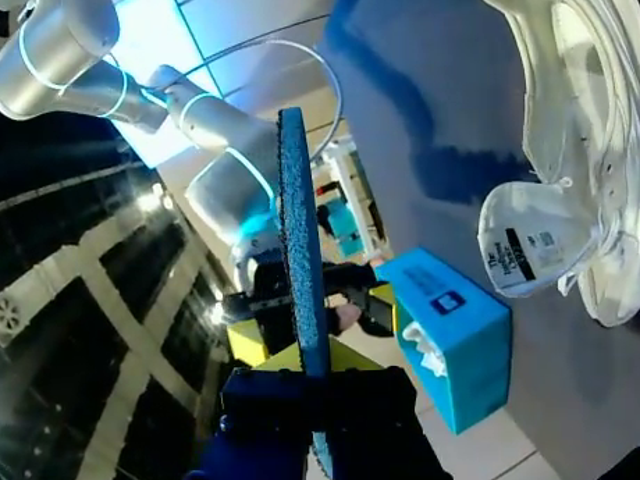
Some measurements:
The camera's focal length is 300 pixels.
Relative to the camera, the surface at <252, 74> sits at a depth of 5.8 ft.
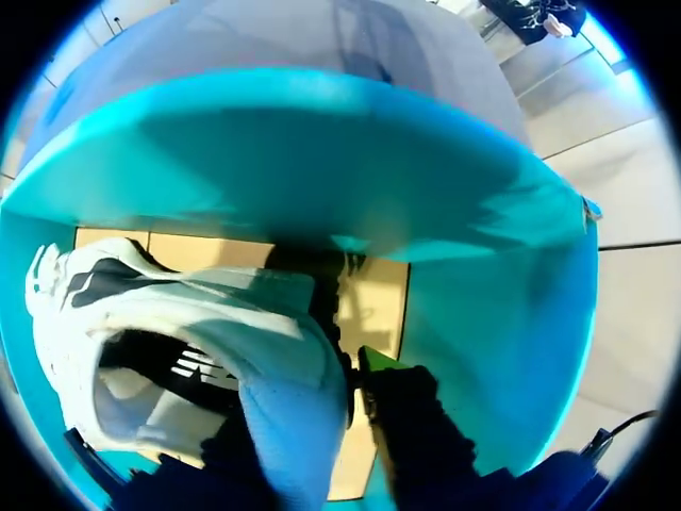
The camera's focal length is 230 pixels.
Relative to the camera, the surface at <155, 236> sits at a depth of 0.5 ft.
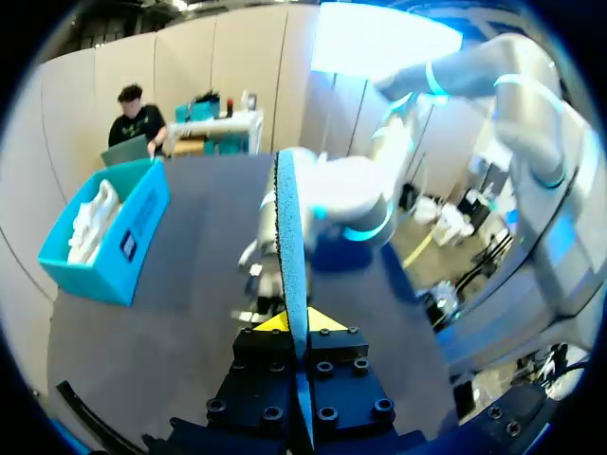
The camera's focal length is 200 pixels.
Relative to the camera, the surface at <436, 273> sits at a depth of 4.9 ft.
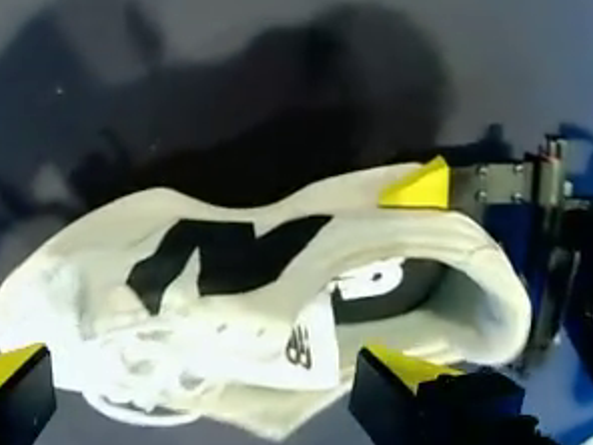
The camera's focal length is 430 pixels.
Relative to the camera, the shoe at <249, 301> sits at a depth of 0.5 ft.
